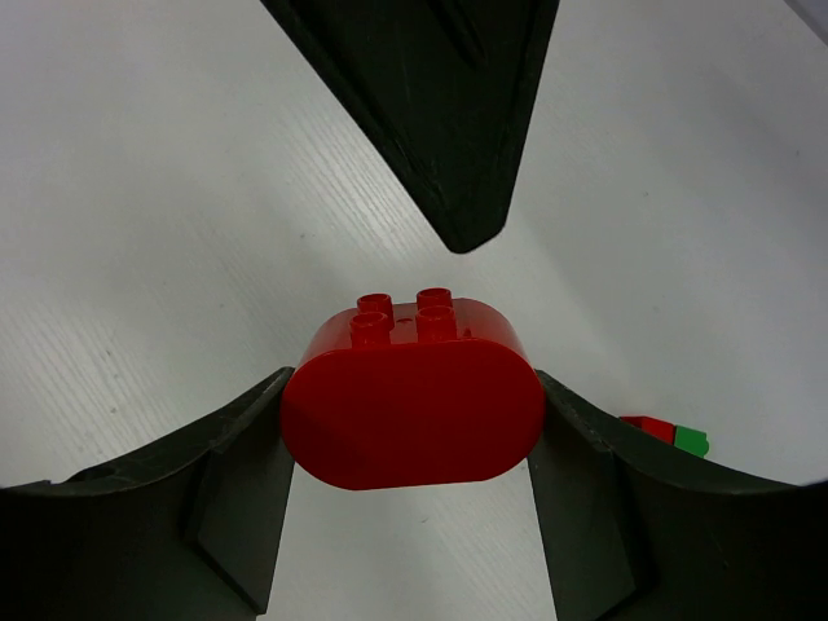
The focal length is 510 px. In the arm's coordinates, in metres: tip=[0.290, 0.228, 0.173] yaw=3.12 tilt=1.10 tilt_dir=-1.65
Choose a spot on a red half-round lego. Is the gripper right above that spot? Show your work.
Red half-round lego: at (421, 393)
Going straight down, the gripper lands at: (409, 379)
Offset right in the picture ≈ 0.000 m
Offset up in the picture ≈ -0.006 m
Picture right, in the arm's axes = (cos(yaw), sin(yaw)) = (cos(3.12), sin(3.12)) = (-1.000, 0.022)
Picture up, in the arm's axes = (-sin(yaw), cos(yaw)) = (-0.022, -1.000)
Move = offset right × picture right + offset up × picture up = 0.000 × (-1.000, 0.022) + (-0.006) × (-0.022, -1.000) = (0.000, 0.006) m
New position = tip + move = (0.290, 0.228) + (0.000, 0.006) = (0.290, 0.234) m
Length of the move = √(0.000² + 0.006²) = 0.006 m
Lined up (within 0.02 m)? 0.006 < 0.02, so yes
